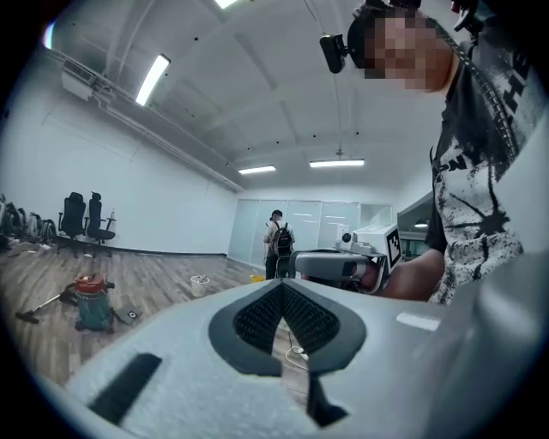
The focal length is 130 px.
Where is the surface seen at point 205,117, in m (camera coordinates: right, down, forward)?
(-2.001, -2.766, 2.786)

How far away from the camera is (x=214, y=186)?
4.462m

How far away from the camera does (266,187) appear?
4873mm

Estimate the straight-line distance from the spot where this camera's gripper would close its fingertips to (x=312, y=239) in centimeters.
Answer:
386.6

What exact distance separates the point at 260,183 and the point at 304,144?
231.1cm

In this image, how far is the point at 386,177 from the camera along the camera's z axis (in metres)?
3.178

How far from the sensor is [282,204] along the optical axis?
445.0 cm

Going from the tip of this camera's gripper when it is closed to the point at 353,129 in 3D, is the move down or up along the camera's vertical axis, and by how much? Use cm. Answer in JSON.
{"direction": "up", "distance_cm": 220.4}

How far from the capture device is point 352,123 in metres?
2.369

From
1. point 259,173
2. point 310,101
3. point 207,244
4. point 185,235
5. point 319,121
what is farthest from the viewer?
point 259,173

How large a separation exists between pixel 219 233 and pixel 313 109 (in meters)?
4.946

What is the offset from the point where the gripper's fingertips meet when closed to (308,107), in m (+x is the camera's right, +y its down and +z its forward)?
(0.669, -2.504, 2.252)

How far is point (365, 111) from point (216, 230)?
5.717 metres

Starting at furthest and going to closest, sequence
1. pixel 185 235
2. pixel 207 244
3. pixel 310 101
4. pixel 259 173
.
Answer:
pixel 259 173 → pixel 207 244 → pixel 185 235 → pixel 310 101

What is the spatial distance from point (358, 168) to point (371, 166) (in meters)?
0.390

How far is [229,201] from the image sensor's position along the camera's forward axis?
5.119 m

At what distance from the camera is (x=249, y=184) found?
5.247 meters

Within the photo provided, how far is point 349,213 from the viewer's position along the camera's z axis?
3516 millimetres

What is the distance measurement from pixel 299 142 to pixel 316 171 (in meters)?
1.170

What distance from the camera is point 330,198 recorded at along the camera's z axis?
12.583 feet

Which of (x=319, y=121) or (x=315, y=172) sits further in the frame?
(x=315, y=172)

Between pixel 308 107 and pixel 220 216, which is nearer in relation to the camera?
pixel 308 107

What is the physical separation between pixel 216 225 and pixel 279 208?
8.006 ft

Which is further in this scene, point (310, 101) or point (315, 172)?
point (315, 172)

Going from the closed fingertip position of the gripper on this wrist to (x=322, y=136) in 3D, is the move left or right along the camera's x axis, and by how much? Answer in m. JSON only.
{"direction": "right", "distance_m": 1.192}

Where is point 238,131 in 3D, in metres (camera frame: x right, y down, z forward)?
(-1.142, -2.502, 3.320)

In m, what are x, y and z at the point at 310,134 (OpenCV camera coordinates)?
(0.875, -2.212, 3.072)
